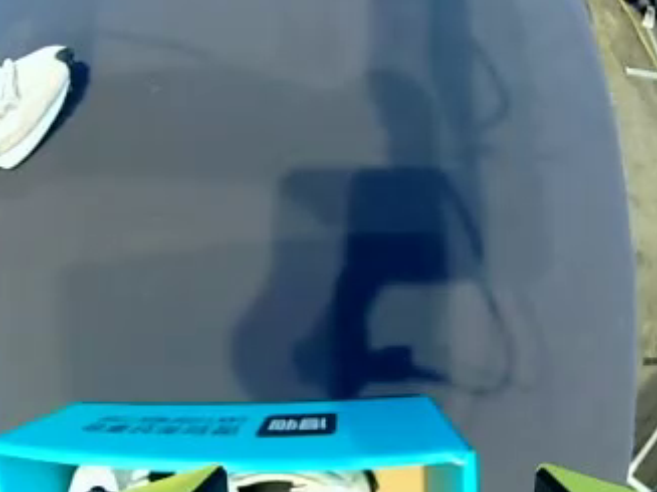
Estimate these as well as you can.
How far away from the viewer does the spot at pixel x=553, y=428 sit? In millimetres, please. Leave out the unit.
342
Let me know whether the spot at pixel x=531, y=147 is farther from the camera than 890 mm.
No.
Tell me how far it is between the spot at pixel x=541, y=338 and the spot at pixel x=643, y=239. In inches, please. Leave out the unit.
44.8
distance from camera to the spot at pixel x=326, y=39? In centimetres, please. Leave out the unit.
40.2
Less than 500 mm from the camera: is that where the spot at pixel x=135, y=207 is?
Yes.
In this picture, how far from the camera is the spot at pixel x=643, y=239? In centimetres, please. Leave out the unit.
112.2
